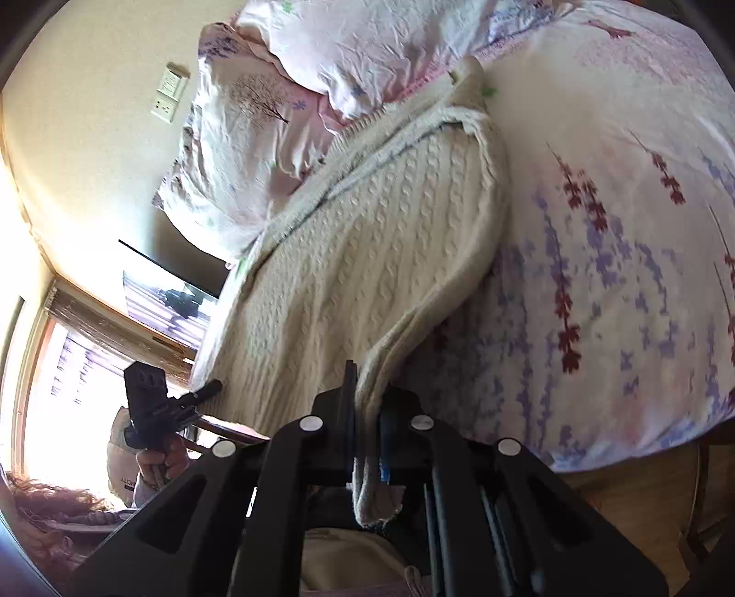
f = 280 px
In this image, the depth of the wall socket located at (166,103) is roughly 0.470 m.
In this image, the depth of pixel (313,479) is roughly 0.067 m.
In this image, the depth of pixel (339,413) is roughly 0.088 m.
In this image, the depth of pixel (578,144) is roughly 0.114 m.
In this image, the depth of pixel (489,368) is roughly 0.113 m.
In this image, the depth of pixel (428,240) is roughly 0.173 m.
